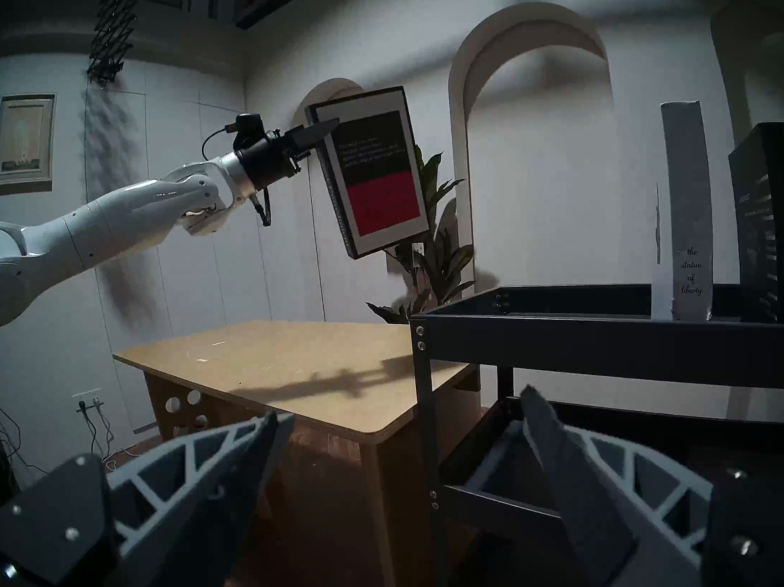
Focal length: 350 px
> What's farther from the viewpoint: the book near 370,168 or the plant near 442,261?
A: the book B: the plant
B
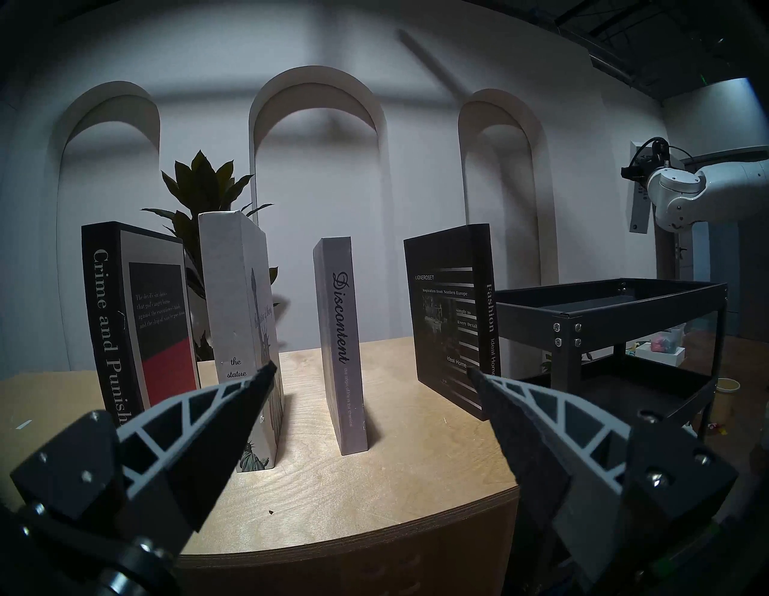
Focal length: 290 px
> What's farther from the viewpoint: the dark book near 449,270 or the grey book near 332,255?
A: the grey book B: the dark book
B
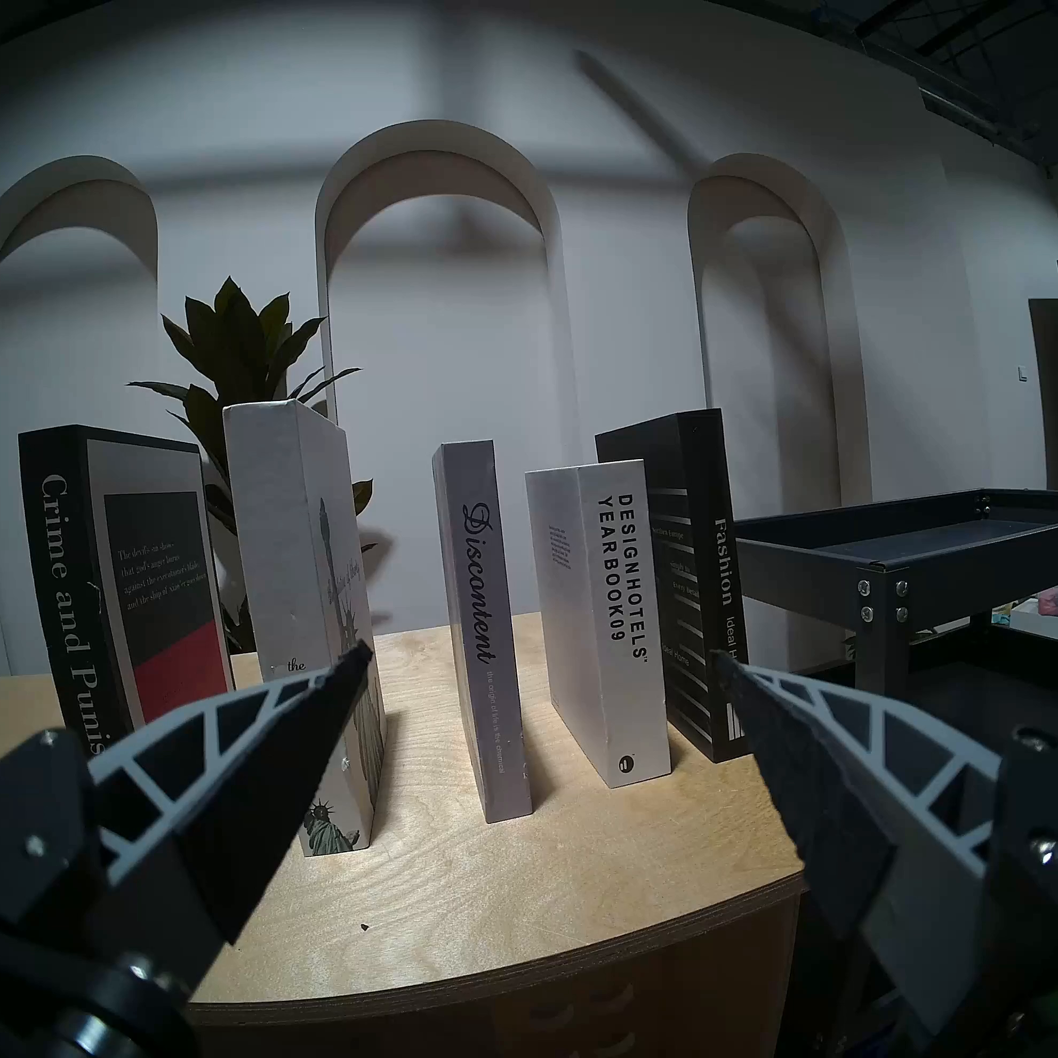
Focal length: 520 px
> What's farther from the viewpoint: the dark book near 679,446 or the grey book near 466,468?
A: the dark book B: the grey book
A
